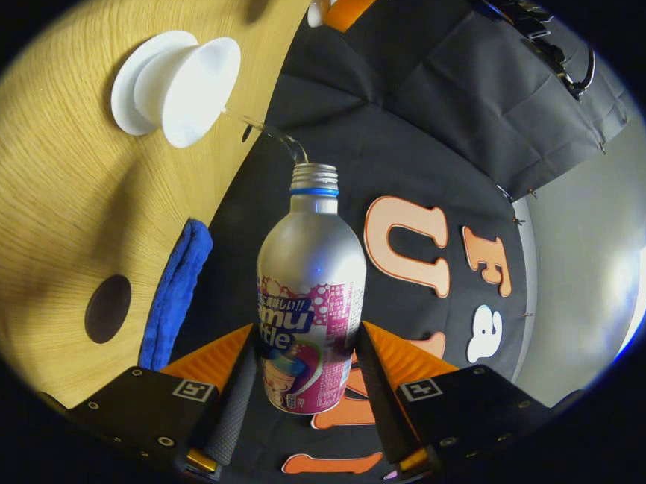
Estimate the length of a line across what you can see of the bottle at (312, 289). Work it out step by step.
Actual size ≈ 5.3 cm
Opposite edges: (257, 288), (364, 290)
Size in the image = √((364 - 257)² + (290 - 288)²) = 107 px
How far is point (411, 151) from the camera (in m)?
0.713
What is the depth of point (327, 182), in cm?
11.7
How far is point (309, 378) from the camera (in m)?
0.101
